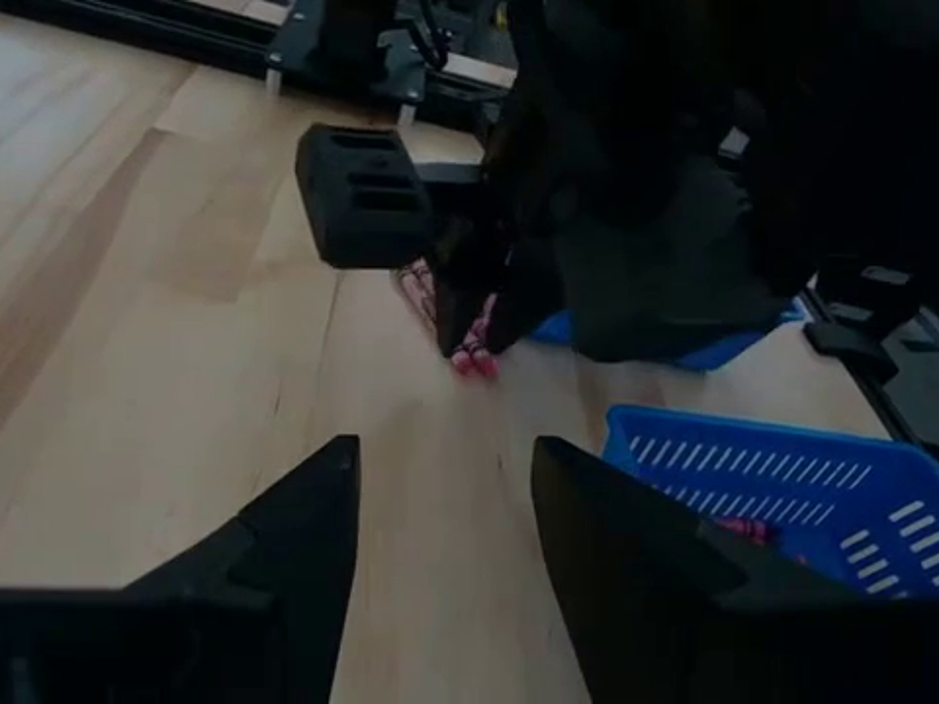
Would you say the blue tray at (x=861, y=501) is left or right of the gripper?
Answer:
right
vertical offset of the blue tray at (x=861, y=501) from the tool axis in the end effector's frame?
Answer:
down 3.9 in
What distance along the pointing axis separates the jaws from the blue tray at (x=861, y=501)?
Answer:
5.7 in
